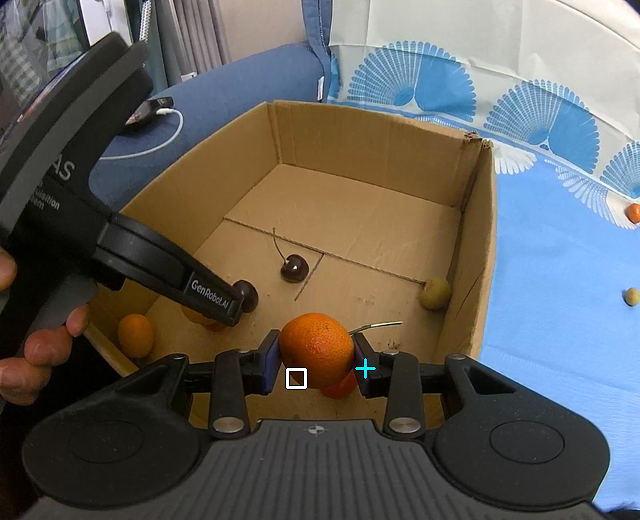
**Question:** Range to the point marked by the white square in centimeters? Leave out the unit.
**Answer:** 12.5

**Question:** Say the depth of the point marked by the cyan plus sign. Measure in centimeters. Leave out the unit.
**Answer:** 10.0

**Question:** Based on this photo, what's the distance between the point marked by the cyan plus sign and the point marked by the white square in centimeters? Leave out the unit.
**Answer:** 3.8

